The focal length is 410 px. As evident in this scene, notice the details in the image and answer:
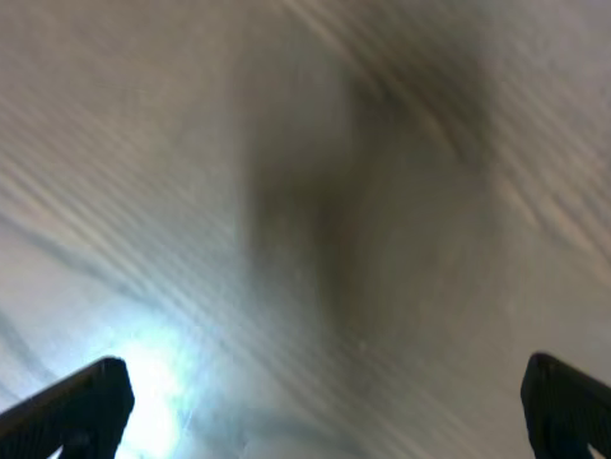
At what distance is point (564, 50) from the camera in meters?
0.279

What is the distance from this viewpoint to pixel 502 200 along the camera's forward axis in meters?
0.265

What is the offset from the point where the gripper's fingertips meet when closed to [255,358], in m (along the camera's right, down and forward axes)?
(-0.030, 0.040, 0.142)

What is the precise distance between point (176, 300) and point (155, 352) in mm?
30

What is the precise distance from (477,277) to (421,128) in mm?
101

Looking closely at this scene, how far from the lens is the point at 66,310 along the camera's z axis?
225 mm

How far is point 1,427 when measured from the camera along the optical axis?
0.208ft

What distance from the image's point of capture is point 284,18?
253 mm

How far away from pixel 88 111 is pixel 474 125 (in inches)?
9.20

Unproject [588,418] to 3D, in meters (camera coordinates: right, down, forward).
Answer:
(0.050, 0.033, 0.071)

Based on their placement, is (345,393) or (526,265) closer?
(345,393)

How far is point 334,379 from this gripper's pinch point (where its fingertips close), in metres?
0.158

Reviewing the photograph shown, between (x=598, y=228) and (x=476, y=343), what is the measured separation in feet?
0.388

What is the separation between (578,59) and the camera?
280mm

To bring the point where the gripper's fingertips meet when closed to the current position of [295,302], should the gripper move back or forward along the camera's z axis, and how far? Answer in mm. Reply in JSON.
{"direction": "forward", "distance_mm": 147}

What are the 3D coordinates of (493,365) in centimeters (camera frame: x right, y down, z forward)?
(11.9, 8.6, 25.7)

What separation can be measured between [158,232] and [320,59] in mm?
142

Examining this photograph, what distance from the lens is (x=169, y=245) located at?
0.235m

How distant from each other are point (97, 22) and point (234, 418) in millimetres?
239

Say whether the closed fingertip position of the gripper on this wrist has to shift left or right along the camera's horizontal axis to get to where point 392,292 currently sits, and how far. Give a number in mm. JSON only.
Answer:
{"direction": "right", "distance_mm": 52}

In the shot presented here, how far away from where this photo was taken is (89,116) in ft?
0.766

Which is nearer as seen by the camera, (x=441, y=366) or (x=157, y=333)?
(x=157, y=333)

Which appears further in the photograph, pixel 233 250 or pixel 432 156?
pixel 432 156

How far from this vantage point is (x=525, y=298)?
263 millimetres

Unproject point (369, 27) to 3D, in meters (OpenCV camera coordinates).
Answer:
(0.041, -0.128, 0.260)
